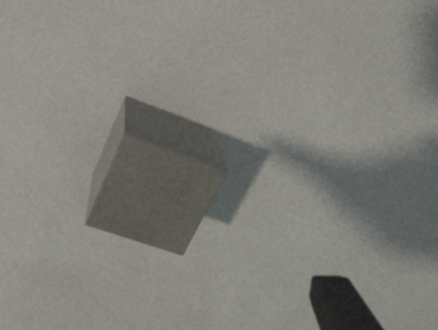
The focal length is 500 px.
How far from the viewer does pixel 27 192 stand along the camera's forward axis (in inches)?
10.10

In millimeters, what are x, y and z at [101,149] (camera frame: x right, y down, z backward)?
(-61, -8, -253)

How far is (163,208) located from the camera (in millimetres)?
219

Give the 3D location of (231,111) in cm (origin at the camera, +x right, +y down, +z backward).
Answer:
(0.6, -2.7, -25.5)

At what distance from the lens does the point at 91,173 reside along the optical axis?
0.846 ft

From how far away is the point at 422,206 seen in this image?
0.988 feet

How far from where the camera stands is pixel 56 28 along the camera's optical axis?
22.2 cm

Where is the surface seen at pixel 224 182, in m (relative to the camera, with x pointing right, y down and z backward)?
(0.002, 0.009, -0.273)

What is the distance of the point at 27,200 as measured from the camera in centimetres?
25.9

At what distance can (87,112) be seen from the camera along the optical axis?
24.3 centimetres

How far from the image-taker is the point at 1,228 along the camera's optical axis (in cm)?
26.4

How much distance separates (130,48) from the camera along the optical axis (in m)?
0.232
